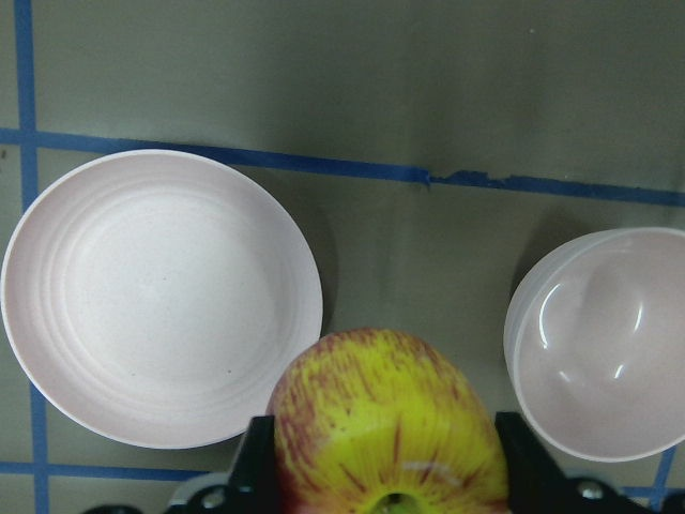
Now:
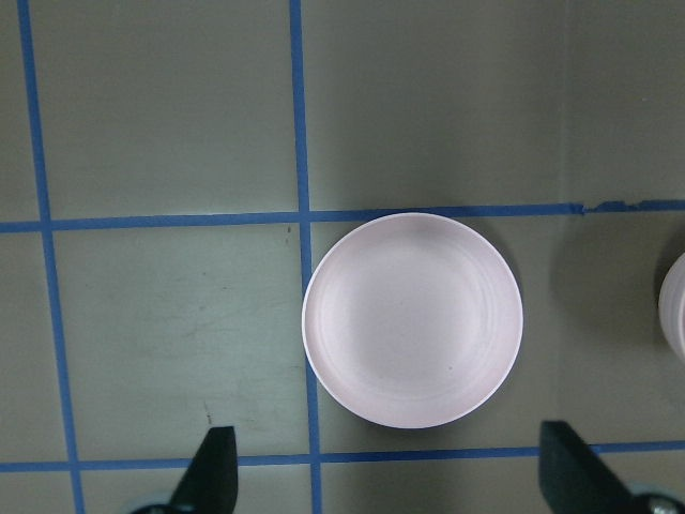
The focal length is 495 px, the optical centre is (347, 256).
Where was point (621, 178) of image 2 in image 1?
[485, 140]
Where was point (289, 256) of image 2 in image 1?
[3, 193]
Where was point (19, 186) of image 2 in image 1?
out of view
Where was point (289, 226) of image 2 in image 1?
[4, 149]
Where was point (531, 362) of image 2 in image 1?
hidden
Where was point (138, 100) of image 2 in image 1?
out of view
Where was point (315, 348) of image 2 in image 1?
[31, 328]
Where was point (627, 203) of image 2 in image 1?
[490, 177]
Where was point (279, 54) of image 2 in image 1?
out of view
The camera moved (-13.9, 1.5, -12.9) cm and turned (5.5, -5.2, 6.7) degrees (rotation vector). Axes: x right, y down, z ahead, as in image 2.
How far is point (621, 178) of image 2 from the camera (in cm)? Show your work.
In image 1: (485, 140)
Lens distortion: small
With the camera's turn undone = (485, 140) rotated by (-5.5, 5.2, -6.7) degrees = (519, 169)
Shift in x = 519 - 621 = -102 px
Pixels from centre = 519 - 347 = 172 px
Depth = (focal length * move right - pixels from centre * move ahead) / shift = (495 * (-13.9) - 172 * (-12.9)) / (-102) = (-6880.5 - (-2218.8)) / (-102) = -4661.7 / (-102) = 45.7 cm
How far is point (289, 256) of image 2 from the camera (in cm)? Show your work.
In image 1: (3, 193)
Lens distortion: small
With the camera's turn undone = (3, 193) rotated by (-5.5, 5.2, -6.7) degrees = (65, 278)
Shift in x = 65 - 289 = -224 px
Pixels from centre = 65 - 347 = -282 px
Depth = (focal length * move right - pixels from centre * move ahead) / shift = (495 * (-13.9) - (-282) * (-12.9)) / (-224) = (-6880.5 - 3637.8) / (-224) = -10518.3 / (-224) = 47.0 cm
